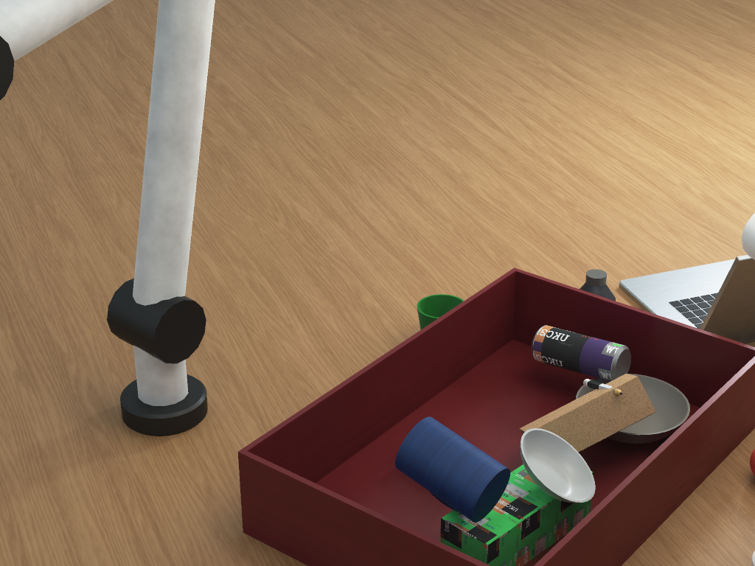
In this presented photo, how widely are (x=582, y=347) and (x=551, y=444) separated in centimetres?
27.0

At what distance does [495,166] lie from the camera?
2742 millimetres

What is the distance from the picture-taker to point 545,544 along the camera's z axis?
1703mm

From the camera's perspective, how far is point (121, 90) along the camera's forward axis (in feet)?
10.27

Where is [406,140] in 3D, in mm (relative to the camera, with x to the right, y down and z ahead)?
(59, -288, 2864)

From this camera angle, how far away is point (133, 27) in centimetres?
352.7

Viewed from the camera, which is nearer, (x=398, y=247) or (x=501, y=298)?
(x=501, y=298)

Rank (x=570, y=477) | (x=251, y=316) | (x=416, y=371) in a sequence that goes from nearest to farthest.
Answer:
(x=570, y=477), (x=416, y=371), (x=251, y=316)

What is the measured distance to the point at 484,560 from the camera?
1.62 meters

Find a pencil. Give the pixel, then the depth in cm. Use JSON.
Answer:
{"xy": [600, 386], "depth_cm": 185.0}

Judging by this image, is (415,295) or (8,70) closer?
(8,70)

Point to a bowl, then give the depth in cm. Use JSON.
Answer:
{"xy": [556, 466], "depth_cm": 171.5}

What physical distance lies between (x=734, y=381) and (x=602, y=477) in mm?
210

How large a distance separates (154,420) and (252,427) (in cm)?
13.5

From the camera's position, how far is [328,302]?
89.15 inches

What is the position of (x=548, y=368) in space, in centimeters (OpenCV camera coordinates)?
(25.1, 12.5, 207.7)

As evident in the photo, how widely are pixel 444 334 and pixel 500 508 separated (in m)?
0.38

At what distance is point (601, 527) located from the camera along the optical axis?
1600 mm

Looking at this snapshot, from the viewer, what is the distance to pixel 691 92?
10.162ft
